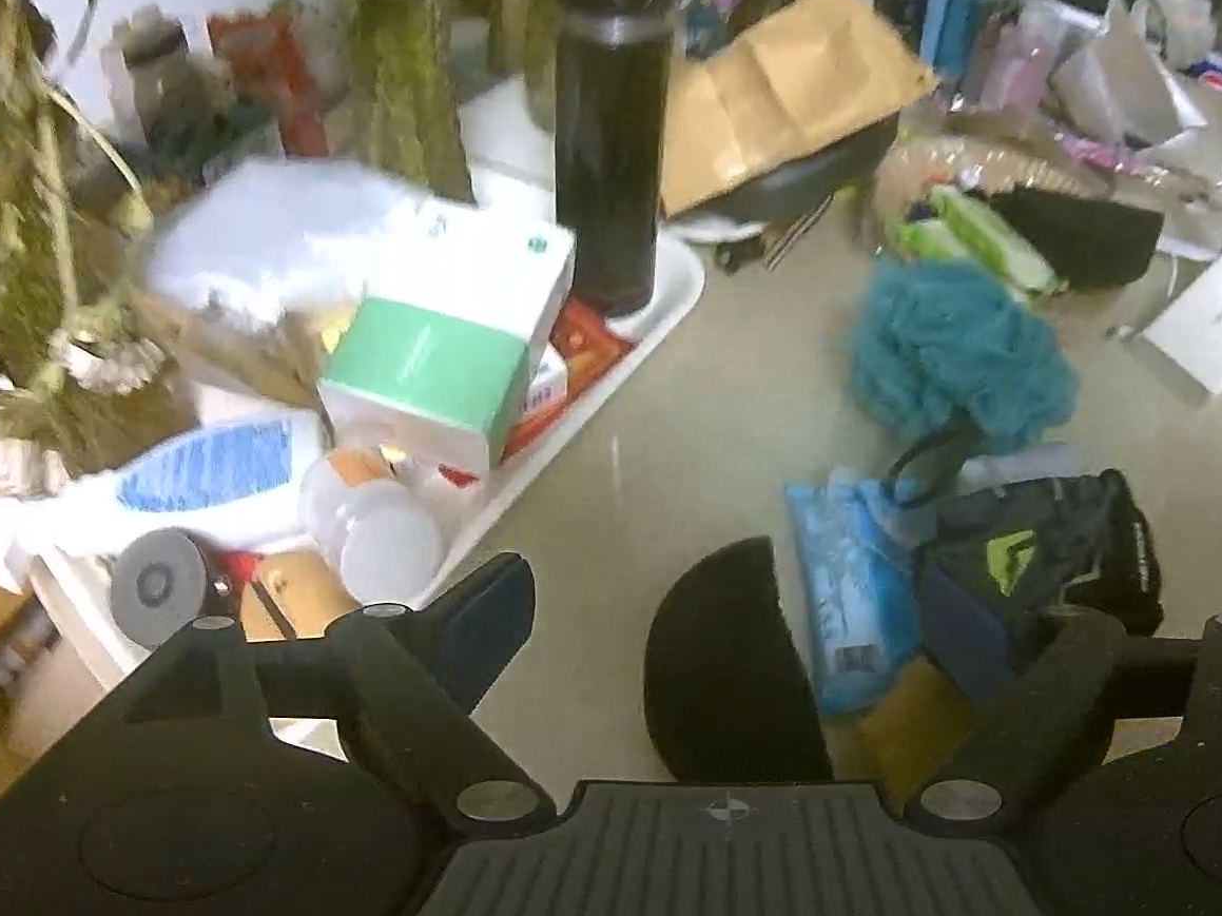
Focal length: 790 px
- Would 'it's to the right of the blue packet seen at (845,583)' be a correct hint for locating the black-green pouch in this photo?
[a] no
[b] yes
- b
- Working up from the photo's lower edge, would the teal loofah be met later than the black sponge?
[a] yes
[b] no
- a
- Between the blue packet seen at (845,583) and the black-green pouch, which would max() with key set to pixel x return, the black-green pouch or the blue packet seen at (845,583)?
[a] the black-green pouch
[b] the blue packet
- a
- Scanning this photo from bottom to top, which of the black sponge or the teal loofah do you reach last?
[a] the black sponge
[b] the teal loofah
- b
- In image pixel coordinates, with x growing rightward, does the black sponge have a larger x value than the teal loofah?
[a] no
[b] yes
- a
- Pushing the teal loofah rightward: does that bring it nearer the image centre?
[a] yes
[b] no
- b
